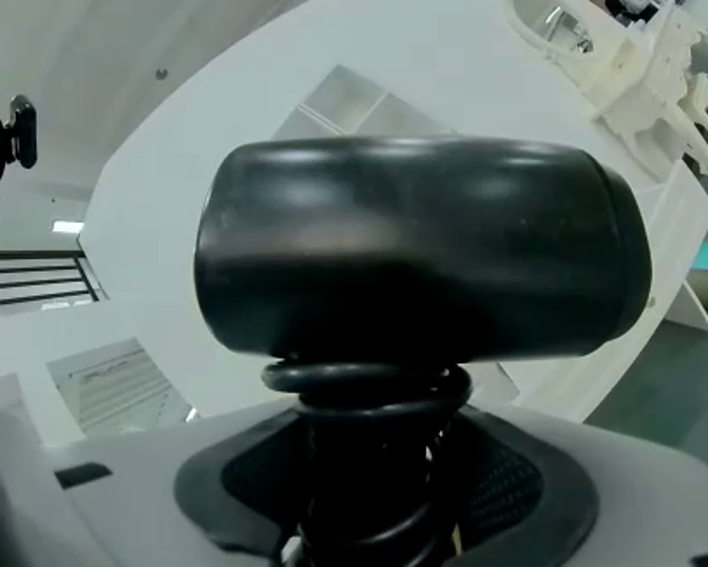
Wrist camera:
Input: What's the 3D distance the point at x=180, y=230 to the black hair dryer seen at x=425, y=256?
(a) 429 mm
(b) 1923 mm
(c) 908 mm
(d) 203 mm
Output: b
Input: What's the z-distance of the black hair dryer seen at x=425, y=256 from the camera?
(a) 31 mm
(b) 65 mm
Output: b
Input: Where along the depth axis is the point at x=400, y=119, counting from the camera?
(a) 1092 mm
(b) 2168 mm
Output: a
